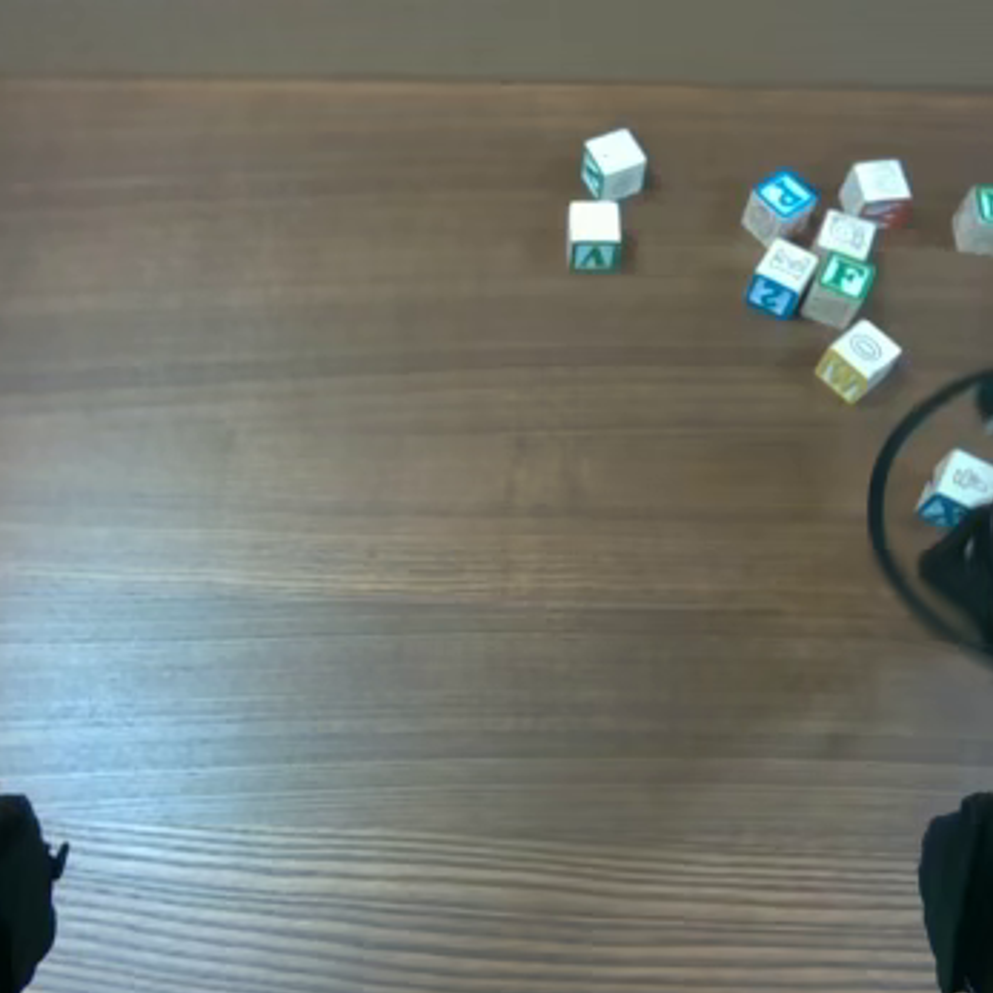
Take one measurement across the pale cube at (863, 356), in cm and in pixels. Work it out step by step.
Physical size ≈ 4.1 cm
Edges: (832, 388), (884, 335)
Apparent size = √((884 − 832)² + (388 − 335)²) = 74 px
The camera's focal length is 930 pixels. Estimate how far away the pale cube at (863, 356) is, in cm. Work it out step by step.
Depth = focal length × physical size ÷ apparent size = 930 × 4.1 ÷ 74 = 51.5 cm
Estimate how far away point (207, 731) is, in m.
0.48
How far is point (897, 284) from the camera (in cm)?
58.3
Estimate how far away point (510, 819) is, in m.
0.46
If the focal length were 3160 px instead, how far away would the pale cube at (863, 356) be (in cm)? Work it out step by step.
Depth = focal length × physical size ÷ apparent size = 3160 × 4.1 ÷ 74 = 175.1 cm
